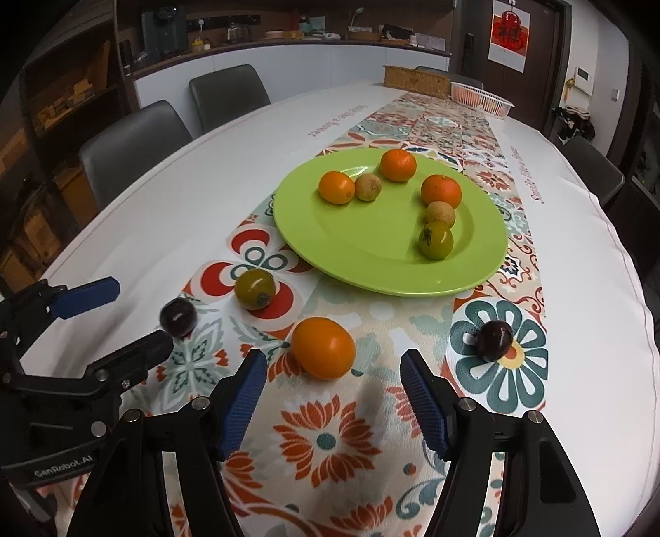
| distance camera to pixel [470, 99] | 64.0cm |
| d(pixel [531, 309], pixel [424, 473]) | 15.8cm |
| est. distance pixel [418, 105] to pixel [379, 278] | 70.2cm |
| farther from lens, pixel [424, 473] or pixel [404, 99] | pixel [404, 99] |
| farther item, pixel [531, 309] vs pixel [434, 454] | pixel [531, 309] |
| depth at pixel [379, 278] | 16.5cm |
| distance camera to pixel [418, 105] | 58.1cm |
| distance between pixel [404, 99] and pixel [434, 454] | 85.8cm |
